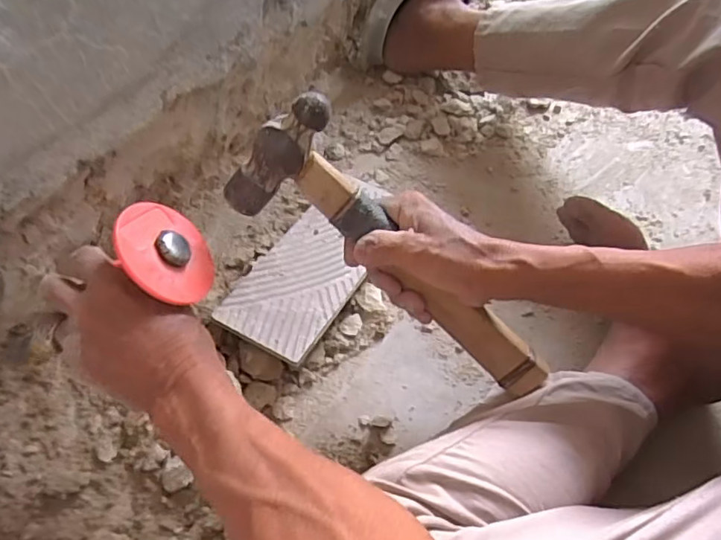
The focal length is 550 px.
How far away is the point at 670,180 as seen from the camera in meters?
0.624

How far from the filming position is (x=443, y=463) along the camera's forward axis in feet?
1.154

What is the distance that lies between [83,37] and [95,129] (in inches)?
2.64

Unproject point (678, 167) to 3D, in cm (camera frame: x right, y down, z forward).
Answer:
(38.1, -12.3, 63.3)

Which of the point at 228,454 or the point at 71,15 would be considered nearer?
the point at 228,454

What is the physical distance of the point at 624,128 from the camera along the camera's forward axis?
67.4 centimetres

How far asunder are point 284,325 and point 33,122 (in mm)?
243

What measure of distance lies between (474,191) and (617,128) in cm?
21.8

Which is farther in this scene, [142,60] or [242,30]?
[242,30]

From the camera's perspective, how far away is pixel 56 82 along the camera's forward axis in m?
0.375

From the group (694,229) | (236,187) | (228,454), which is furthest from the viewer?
(694,229)

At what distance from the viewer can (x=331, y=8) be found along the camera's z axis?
63.3cm

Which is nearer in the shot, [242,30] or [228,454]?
[228,454]

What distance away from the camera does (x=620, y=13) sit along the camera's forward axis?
0.480 m

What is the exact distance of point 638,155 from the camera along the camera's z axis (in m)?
0.647

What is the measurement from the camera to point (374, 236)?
409 millimetres

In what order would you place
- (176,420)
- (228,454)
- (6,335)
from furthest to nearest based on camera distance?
(6,335) → (176,420) → (228,454)

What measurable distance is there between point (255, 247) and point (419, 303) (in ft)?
0.739

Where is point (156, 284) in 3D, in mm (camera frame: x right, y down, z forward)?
(-133, 10, 371)

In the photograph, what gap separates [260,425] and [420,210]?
0.630ft

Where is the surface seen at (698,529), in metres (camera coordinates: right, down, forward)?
(0.197, 0.152, 0.308)

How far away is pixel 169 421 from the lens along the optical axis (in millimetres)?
346

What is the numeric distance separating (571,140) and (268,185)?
42.2 cm
